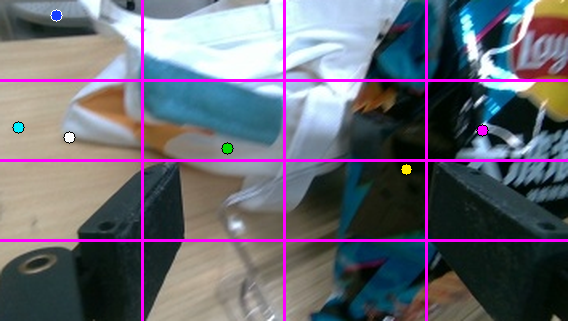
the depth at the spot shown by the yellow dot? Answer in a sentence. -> The spot shown by the yellow dot is at a depth of 6.4 inches.
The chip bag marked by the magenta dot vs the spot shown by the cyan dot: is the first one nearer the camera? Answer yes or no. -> Yes.
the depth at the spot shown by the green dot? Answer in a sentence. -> The z-distance from the camera to the spot shown by the green dot is 9.6 inches.
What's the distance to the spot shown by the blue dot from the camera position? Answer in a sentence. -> The estimated depth of the spot shown by the blue dot from the camera is 61.8 inches.
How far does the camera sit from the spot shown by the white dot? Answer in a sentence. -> From the lens, the spot shown by the white dot is about 11.6 inches away.
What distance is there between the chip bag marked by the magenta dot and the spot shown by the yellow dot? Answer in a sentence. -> Taking depth into account, the chip bag marked by the magenta dot and the spot shown by the yellow dot are 1.3 inches apart.
